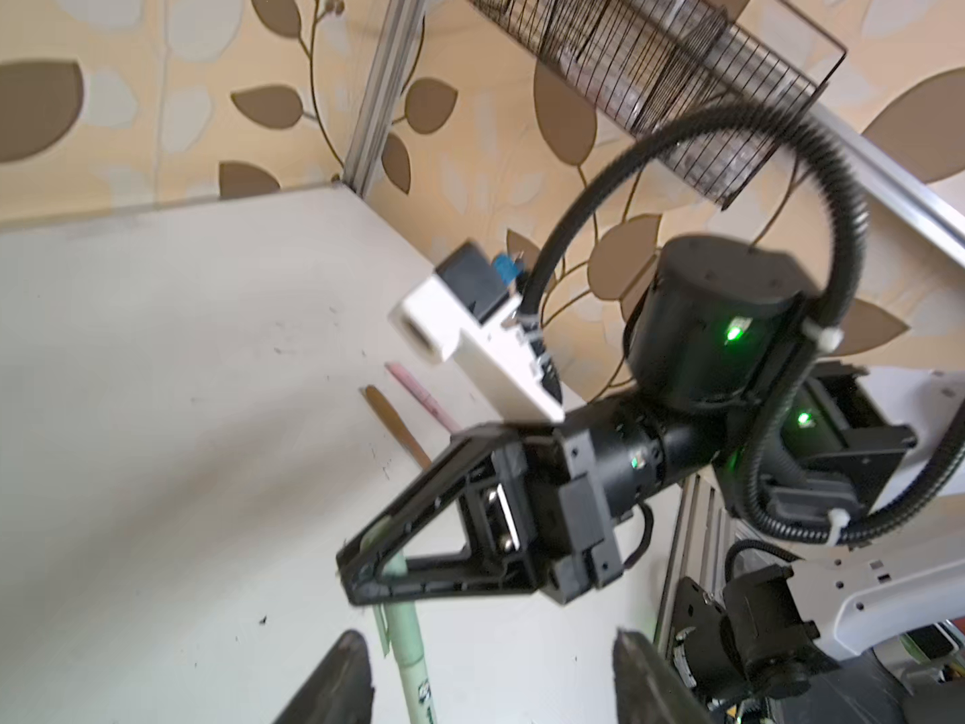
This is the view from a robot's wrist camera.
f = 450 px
Question: Where does the pale green pen seen at (395, 616) sit, left or right, with respect to the gripper?
Answer: left

Question: Tell me how far into the scene the pale green pen seen at (395, 616) sits, measured from the camera. (in metres) Roughly is fine.
Answer: 0.19 m

